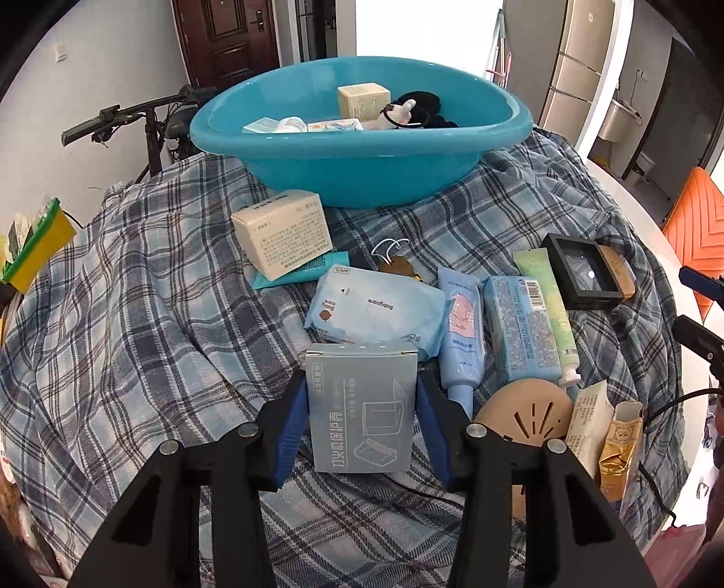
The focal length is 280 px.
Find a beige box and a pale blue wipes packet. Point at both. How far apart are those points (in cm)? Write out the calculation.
Beige box: pixel (283, 233), depth ~ 16.4 cm
Pale blue wipes packet: pixel (373, 312), depth ~ 16.2 cm
Gap across the image ~ 7.4 cm
Depth gap = 16.4 - 16.2 = 0.2 cm
Straight-line distance = sqrt(gap across the image**2 + depth gap**2) = sqrt(7.4**2 + 0.2**2) = 7.4 cm
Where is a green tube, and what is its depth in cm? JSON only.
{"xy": [550, 299], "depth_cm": 16.8}
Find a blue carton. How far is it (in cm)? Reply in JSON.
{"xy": [521, 326], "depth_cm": 15.5}
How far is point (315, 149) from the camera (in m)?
0.133
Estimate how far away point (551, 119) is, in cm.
104.5
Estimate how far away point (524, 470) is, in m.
0.057
